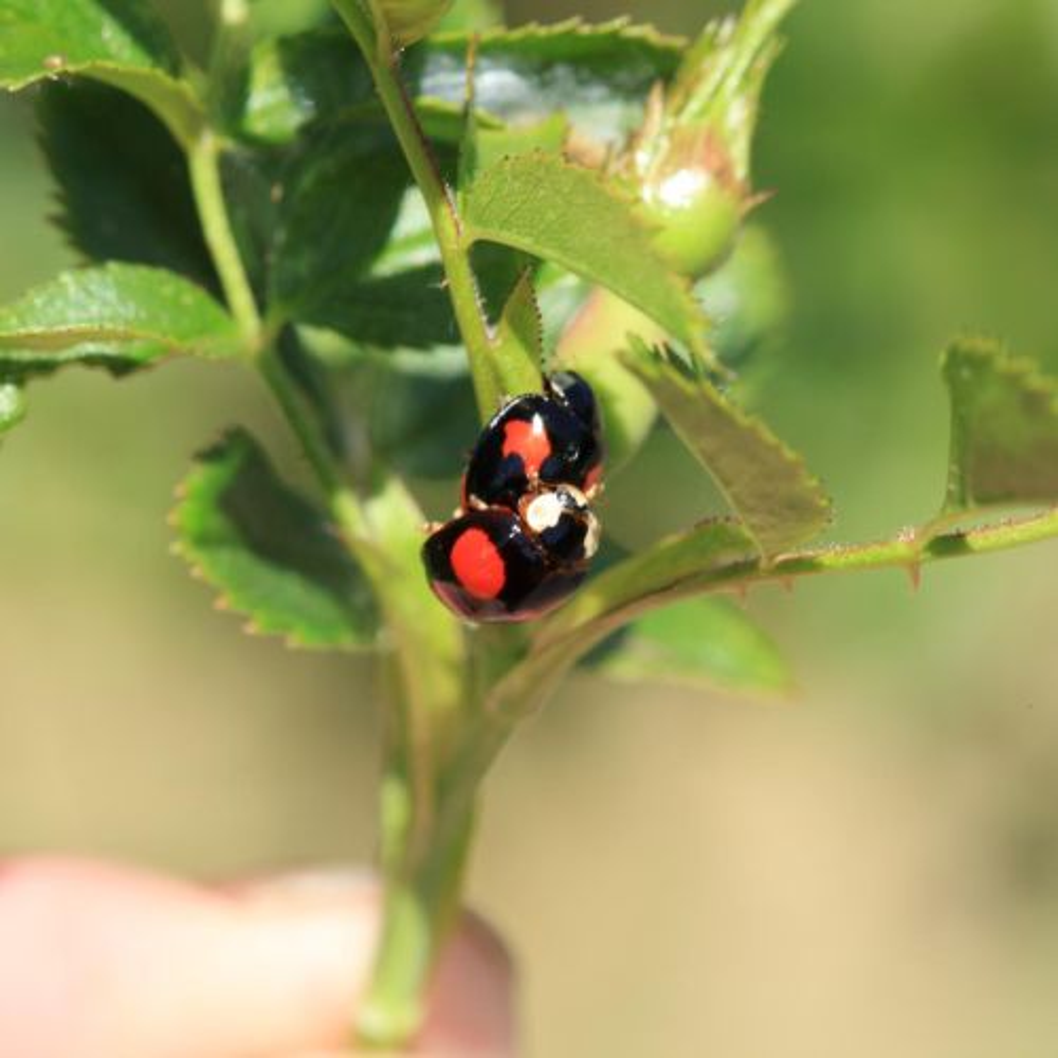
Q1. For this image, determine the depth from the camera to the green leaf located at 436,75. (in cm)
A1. Roughly 11.3cm

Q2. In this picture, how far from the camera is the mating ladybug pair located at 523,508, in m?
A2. Roughly 0.104m

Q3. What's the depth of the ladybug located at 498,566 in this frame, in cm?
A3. Roughly 10.3cm

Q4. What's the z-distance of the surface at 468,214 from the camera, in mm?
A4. Roughly 100mm

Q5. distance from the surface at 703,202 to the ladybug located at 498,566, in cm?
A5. Roughly 1.7cm

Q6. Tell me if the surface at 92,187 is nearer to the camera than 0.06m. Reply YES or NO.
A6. NO

